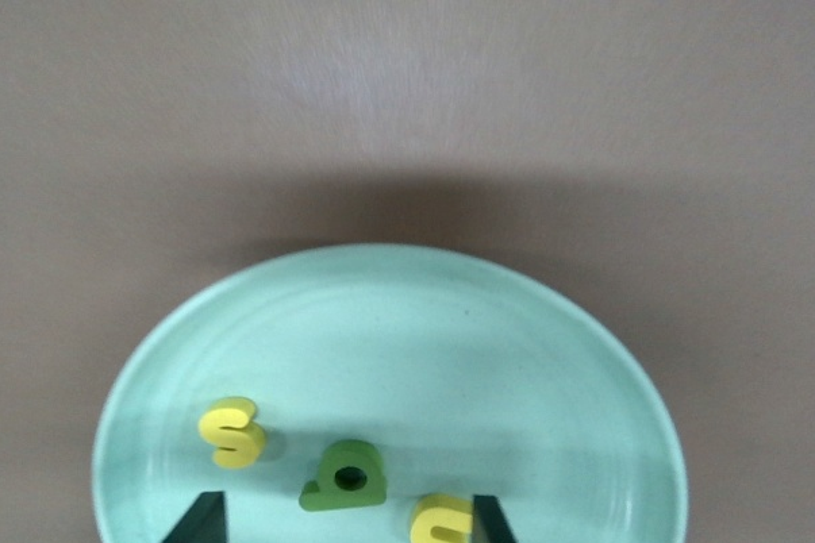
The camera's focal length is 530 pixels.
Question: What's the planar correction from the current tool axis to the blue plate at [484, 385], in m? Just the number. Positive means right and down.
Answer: [+0.045, -0.037]

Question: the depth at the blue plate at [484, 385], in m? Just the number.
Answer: 0.181

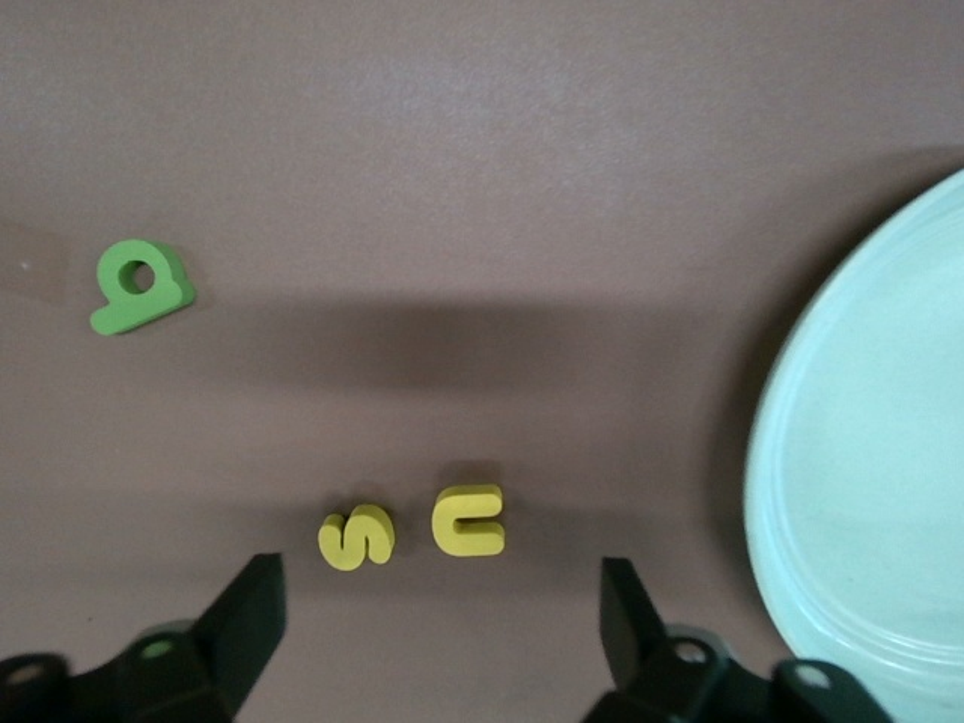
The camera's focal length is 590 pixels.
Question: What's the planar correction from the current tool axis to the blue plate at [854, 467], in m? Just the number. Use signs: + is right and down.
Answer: [+0.135, -0.021]

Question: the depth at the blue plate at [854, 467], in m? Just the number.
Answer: 0.194

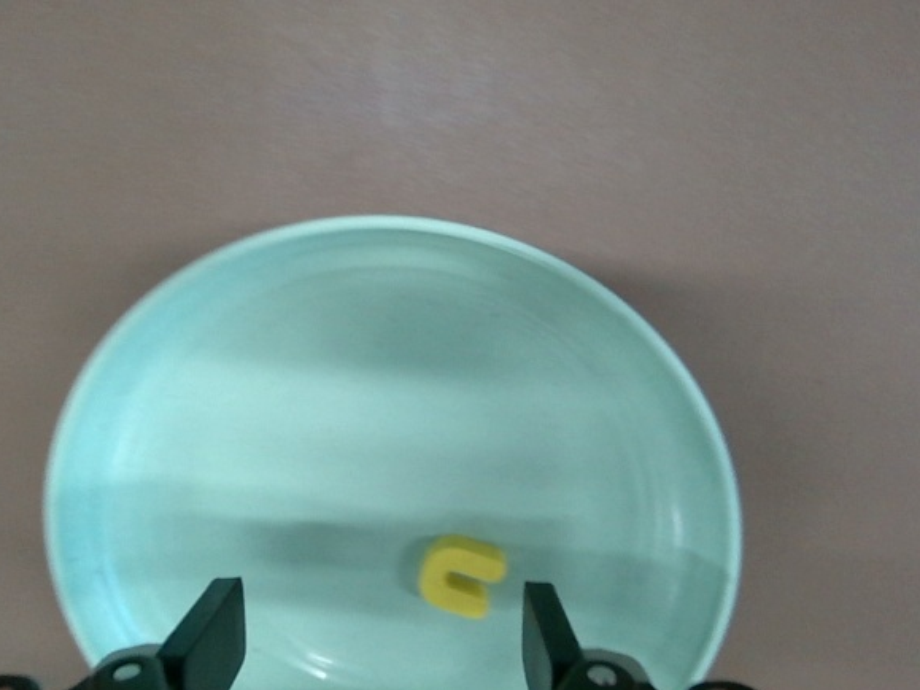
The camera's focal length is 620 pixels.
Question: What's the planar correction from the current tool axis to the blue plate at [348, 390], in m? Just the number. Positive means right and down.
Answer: [-0.013, -0.055]

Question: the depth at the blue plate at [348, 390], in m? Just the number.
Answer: 0.186

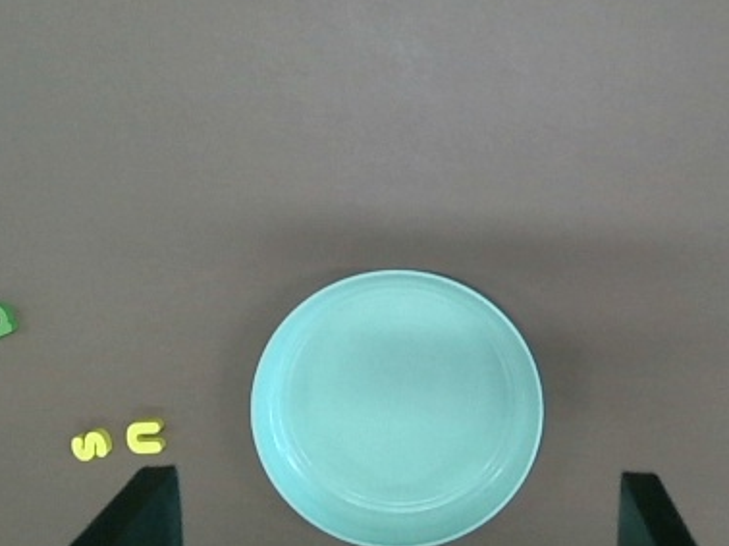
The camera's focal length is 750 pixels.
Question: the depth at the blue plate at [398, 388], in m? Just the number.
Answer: 0.528

